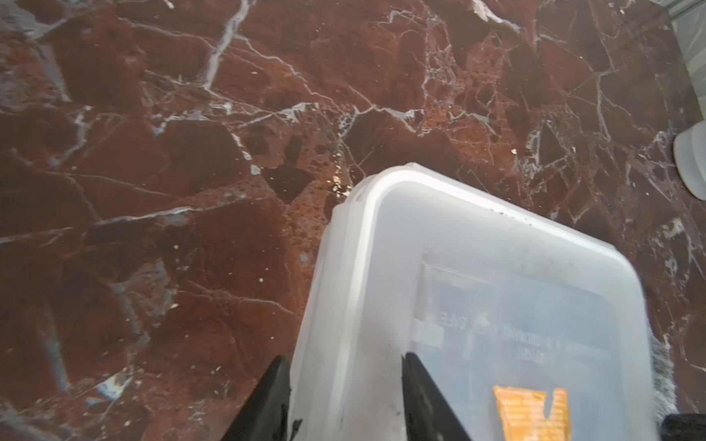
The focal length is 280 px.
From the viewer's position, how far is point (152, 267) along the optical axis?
5.61 inches

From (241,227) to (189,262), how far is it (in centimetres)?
3.1

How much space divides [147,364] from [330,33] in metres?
0.228

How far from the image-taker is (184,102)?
0.161m

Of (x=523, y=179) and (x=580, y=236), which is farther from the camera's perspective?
(x=523, y=179)

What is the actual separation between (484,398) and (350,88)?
0.191 metres

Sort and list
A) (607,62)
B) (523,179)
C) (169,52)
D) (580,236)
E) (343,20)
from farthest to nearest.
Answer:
(607,62) → (523,179) → (343,20) → (169,52) → (580,236)

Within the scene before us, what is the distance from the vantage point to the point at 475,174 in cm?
24.0

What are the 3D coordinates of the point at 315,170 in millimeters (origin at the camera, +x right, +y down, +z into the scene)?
(-26, -32, 185)

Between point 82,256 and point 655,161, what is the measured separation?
57.0 centimetres

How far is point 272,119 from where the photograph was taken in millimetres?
180

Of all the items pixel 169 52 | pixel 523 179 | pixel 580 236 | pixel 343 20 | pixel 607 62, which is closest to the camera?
pixel 580 236

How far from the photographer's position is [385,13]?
0.764 feet

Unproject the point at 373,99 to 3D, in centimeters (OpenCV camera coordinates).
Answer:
(1.6, -8.8, 21.3)

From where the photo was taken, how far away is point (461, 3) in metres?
0.272

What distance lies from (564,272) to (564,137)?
0.234 metres

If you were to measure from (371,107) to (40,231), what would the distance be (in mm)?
201

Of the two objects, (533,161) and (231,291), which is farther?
(533,161)

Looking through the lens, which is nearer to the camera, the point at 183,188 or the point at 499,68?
the point at 183,188

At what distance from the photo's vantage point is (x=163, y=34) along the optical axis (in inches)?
6.42

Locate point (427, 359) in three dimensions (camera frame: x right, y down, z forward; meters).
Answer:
(0.028, 0.049, 0.107)

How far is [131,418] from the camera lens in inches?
5.12

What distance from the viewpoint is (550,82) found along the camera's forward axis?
30.5 cm
